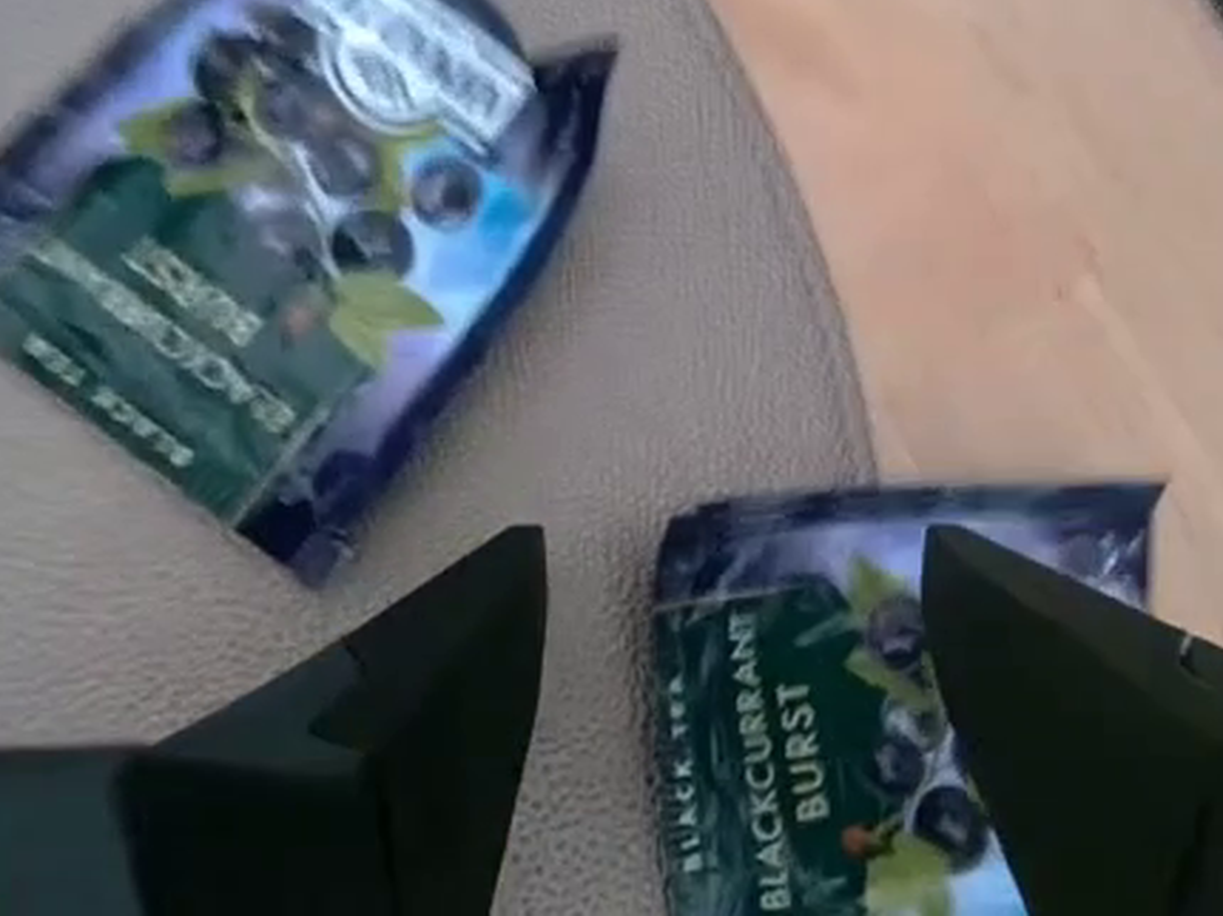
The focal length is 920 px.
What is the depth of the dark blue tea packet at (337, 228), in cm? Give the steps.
True size: about 6.2 cm
Edge pixels: (97, 59), (490, 335)
Apparent size = sqrt((490 - 97)^2 + (335 - 59)^2) = 480 px
Distance = focal length * true size / apparent size = 920 * 6.2 / 480 = 11.9 cm
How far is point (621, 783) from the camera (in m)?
0.12
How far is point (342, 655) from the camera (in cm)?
7.3
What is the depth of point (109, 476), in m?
0.11
